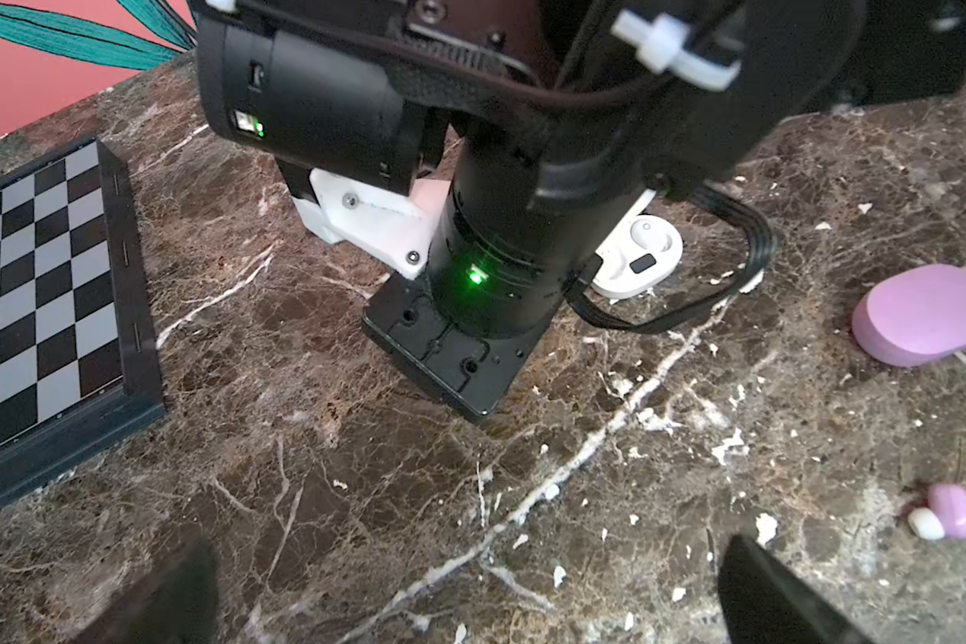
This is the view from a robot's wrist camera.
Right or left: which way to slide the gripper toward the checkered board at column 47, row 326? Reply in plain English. For alignment with the checkered board at column 47, row 326, the direction of travel is left.
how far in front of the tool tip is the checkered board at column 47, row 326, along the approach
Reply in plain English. Along the tool axis, the checkered board at column 47, row 326 sits beyond the tool tip by 232 millimeters.
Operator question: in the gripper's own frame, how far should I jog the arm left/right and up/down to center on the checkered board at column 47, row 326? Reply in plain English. To line the gripper up with the checkered board at column 47, row 326 in its own frame, it should move 272 millimeters left and 97 millimeters down.
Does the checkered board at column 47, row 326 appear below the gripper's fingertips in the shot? No.
